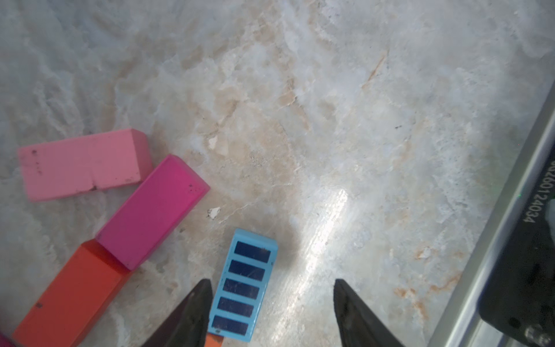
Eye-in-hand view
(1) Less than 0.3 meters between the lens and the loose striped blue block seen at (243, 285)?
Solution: Yes
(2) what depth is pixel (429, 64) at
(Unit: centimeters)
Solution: 13.9 centimeters
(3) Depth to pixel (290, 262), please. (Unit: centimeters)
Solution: 13.5 centimeters
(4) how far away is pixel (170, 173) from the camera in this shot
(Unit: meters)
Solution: 0.112 meters
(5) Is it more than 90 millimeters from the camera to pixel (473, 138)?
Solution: Yes
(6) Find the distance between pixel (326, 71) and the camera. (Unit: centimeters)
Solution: 13.3 centimeters
